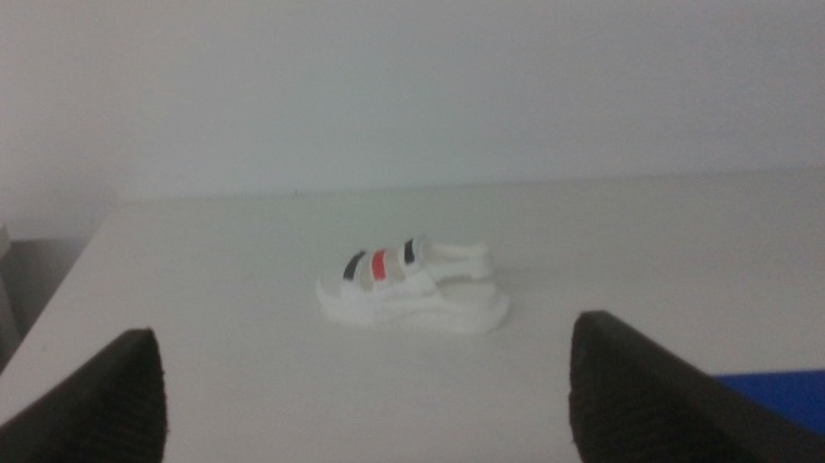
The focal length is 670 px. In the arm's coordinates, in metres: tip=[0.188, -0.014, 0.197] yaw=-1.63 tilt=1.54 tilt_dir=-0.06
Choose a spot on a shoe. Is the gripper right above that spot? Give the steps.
Shoe: pixel (411, 287)
Going straight down, the gripper lands: below the picture
Error right in the picture ≈ 0.035 m
Error up in the picture ≈ 0.287 m
Picture right, in the arm's axes = (cos(yaw), sin(yaw)) = (cos(-1.63), sin(-1.63)) = (-0.059, -0.998)
Picture up, in the arm's axes = (-sin(yaw), cos(yaw)) = (0.998, -0.059)
Move = error right · picture right + error up · picture up = 0.035 · (-0.059, -0.998) + 0.287 · (0.998, -0.059) = (0.284, -0.052) m
Goal = tip + move = (0.188, -0.014) + (0.284, -0.052) = (0.472, -0.066) m
Distance to move = √(0.284² + (-0.052)²) = 0.289 m
Lined up (within 0.02 m)? 0.289 ≥ 0.02, so no
